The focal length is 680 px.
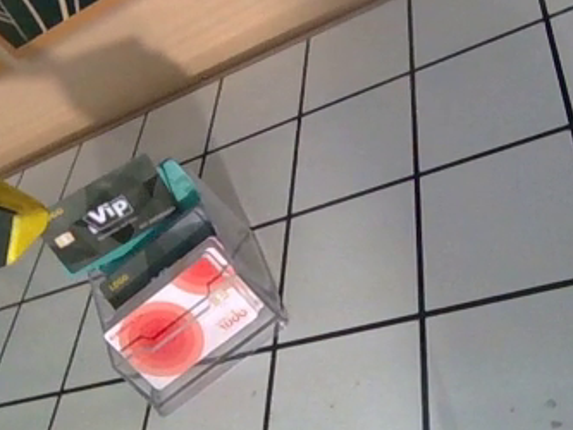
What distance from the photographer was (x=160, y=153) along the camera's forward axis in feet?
2.081

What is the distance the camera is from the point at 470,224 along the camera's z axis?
393mm

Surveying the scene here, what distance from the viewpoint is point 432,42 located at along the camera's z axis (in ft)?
1.645

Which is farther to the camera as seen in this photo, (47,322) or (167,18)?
(167,18)

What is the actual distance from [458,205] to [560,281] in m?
0.081

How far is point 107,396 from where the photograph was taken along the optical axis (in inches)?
19.47

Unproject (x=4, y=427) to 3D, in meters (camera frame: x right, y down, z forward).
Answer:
(-0.221, 0.166, 0.546)

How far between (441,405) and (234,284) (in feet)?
0.488

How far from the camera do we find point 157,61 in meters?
0.694

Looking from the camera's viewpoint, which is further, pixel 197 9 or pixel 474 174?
pixel 197 9

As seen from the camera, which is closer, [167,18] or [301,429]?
[301,429]

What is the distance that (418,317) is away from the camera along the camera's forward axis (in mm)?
380

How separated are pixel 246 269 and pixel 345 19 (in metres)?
0.266

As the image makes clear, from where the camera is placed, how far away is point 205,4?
63.2cm

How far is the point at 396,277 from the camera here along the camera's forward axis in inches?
15.88

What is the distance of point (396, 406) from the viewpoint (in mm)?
359

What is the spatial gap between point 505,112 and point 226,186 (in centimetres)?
23.0

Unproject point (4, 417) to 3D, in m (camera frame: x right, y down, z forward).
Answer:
(-0.224, 0.160, 0.553)

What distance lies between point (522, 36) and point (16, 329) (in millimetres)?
488

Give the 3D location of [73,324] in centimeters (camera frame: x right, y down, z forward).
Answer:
(-17.5, 8.9, 56.9)

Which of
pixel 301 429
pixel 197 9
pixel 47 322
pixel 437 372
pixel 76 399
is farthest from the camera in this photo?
pixel 197 9

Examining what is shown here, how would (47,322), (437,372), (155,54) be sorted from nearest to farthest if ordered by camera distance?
(437,372), (47,322), (155,54)

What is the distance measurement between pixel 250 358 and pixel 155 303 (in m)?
0.069
